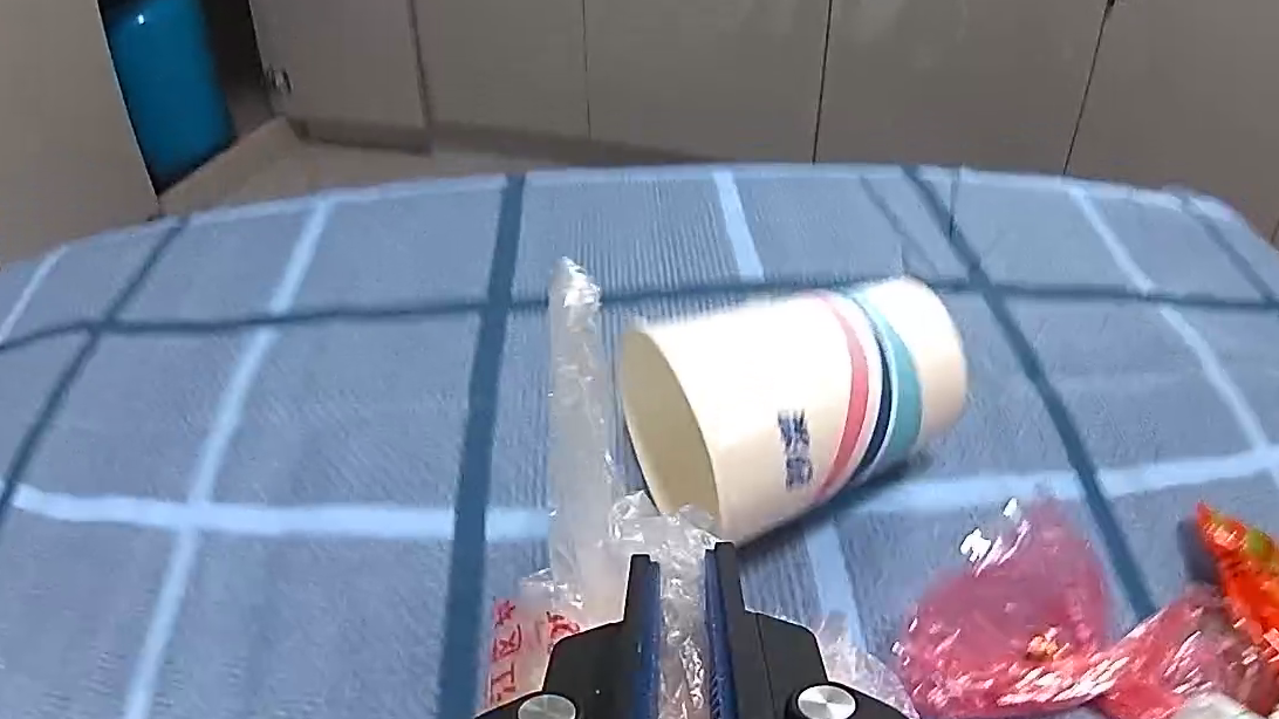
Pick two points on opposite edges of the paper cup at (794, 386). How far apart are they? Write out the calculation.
True span ≈ 5.5 cm
Opposite edges: (778, 300), (816, 504)
Span in pixels = √((816 - 778)² + (504 - 300)²) = 208 px
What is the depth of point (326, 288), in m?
0.301
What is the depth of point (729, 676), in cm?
8.8
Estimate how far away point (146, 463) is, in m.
0.225
